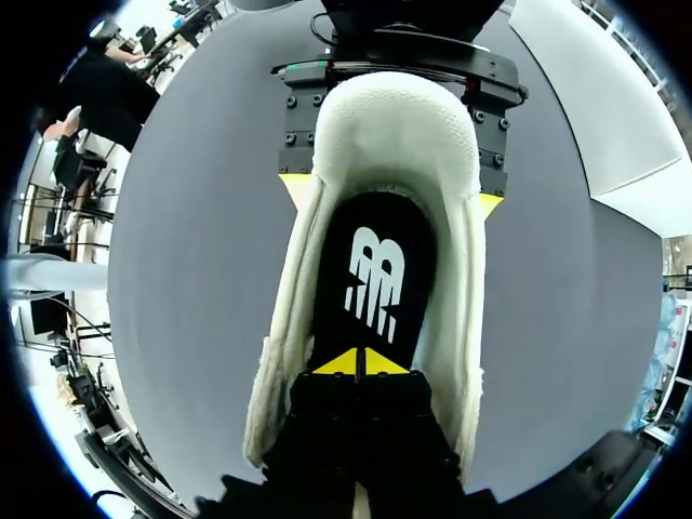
Q: depth of the surface at (185, 373)
In m, please. Leave out the unit.
A: 0.169
Q: Is the black insole located at (373, 270) less than 0.2 metres from the camera? Reply YES or NO.
A: YES
Q: Tell me the distance from the camera to the surface at (218, 267). In m, please. Leave out the unit.
A: 0.168
Q: Which one's further back, the surface at (477, 132) or the surface at (473, 303)?
A: surface at (477, 132)
Q: Which is farther from the spot the photo was taken from, the surface at (504, 191) or the surface at (184, 237)?
A: surface at (184, 237)
